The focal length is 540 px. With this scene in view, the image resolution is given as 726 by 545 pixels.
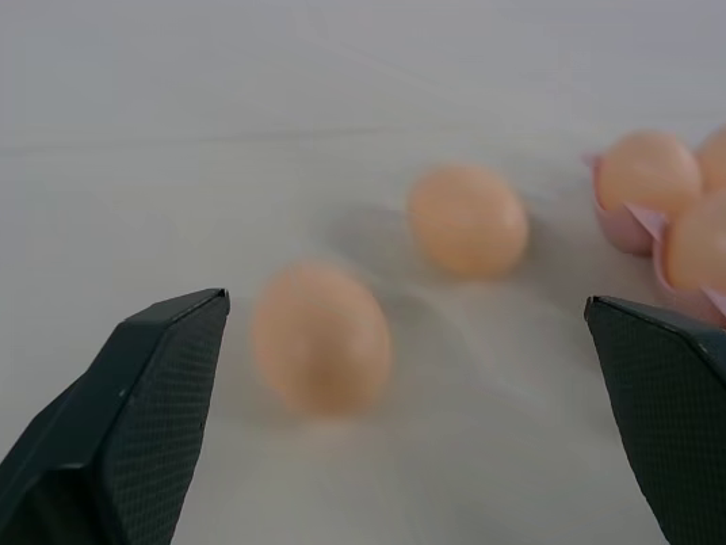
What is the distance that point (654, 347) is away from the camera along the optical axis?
0.257ft

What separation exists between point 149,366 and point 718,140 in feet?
0.802

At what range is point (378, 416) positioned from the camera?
0.153m

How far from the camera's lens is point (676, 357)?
0.239 ft

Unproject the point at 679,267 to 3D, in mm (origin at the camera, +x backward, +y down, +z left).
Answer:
(-189, -2, -114)

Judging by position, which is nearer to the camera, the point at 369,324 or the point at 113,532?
the point at 113,532

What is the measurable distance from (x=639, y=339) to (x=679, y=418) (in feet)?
0.048

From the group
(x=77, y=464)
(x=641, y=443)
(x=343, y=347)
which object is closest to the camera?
(x=77, y=464)

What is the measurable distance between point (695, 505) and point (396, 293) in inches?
5.20

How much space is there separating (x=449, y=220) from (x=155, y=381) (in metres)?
0.142

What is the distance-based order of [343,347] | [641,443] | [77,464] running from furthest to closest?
[343,347]
[641,443]
[77,464]

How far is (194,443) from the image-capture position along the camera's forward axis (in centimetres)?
8.3

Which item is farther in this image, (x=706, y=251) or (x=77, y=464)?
(x=706, y=251)

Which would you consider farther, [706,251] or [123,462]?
[706,251]

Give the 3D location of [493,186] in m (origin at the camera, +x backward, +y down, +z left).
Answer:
(-0.200, -0.032, -0.049)

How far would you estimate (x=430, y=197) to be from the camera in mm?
198

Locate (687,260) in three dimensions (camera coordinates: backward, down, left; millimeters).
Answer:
(-187, -4, -116)

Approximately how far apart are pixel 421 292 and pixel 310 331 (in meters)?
0.061

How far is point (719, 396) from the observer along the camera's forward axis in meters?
0.065

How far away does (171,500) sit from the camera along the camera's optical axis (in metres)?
0.073

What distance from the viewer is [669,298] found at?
0.634 feet

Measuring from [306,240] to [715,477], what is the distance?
0.164 metres

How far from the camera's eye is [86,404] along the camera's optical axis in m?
0.062
